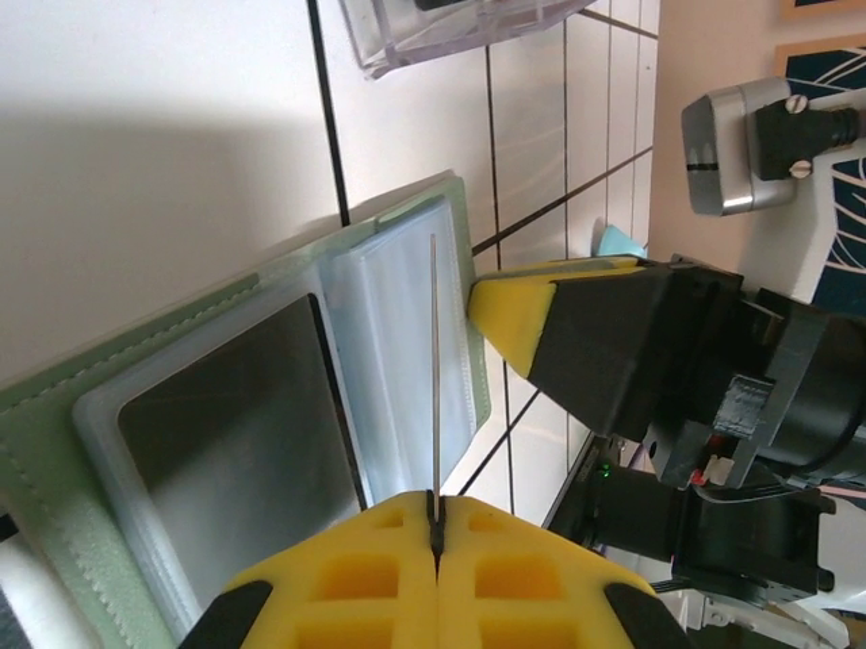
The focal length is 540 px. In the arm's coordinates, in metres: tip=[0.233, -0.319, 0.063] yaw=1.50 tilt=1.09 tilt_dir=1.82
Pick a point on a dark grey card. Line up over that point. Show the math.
Dark grey card: at (232, 433)
Going straight down, the gripper lands at: (251, 466)
Gap right in the picture ≈ -0.004 m
Gap up in the picture ≈ 0.009 m
Picture right, in the arm's axes = (cos(yaw), sin(yaw)) = (cos(1.50), sin(1.50)) = (0.071, 0.997)
Picture up, in the arm's axes = (-sin(yaw), cos(yaw)) = (-0.997, 0.071)
Move = gap right * picture right + gap up * picture up = -0.004 * (0.071, 0.997) + 0.009 * (-0.997, 0.071) = (-0.009, -0.003) m
New position = tip + move = (0.233, -0.319) + (-0.009, -0.003) = (0.224, -0.322) m
Length of the move = sqrt((-0.009)^2 + (-0.003)^2) = 0.009 m
Lined up already (within 0.02 m)? 0.009 < 0.02, so yes
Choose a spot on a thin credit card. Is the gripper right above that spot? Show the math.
Thin credit card: at (433, 367)
Going straight down, the gripper lands at: (251, 466)
Gap right in the picture ≈ 0.081 m
Gap up in the picture ≈ 0.004 m
Picture right, in the arm's axes = (cos(yaw), sin(yaw)) = (cos(1.50), sin(1.50)) = (0.071, 0.997)
Picture up, in the arm's axes = (-sin(yaw), cos(yaw)) = (-0.997, 0.071)
Move = gap right * picture right + gap up * picture up = 0.081 * (0.071, 0.997) + 0.004 * (-0.997, 0.071) = (0.002, 0.081) m
New position = tip + move = (0.233, -0.319) + (0.002, 0.081) = (0.235, -0.238) m
Length of the move = sqrt(0.002^2 + 0.081^2) = 0.081 m
Lined up (within 0.02 m)? 0.081 >= 0.02, so no
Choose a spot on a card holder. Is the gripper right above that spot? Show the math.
Card holder: at (54, 448)
Going straight down, the gripper lands at: (251, 466)
Gap right in the picture ≈ -0.035 m
Gap up in the picture ≈ 0.017 m
Picture right, in the arm's axes = (cos(yaw), sin(yaw)) = (cos(1.50), sin(1.50)) = (0.071, 0.997)
Picture up, in the arm's axes = (-sin(yaw), cos(yaw)) = (-0.997, 0.071)
Move = gap right * picture right + gap up * picture up = -0.035 * (0.071, 0.997) + 0.017 * (-0.997, 0.071) = (-0.019, -0.034) m
New position = tip + move = (0.233, -0.319) + (-0.019, -0.034) = (0.214, -0.353) m
Length of the move = sqrt((-0.019)^2 + (-0.034)^2) = 0.039 m
Lined up (within 0.02 m)? 0.039 >= 0.02, so no
